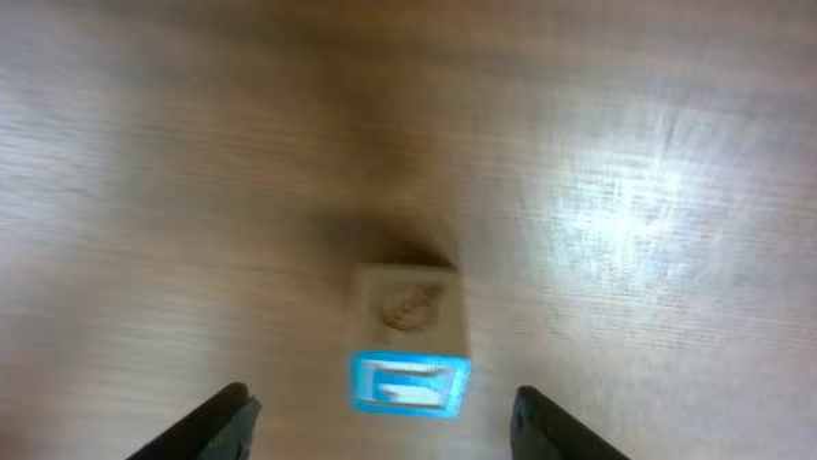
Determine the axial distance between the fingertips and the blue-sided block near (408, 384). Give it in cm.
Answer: Approx. 2.0 centimeters
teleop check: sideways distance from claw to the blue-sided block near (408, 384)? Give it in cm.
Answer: Right: 0.8 centimeters
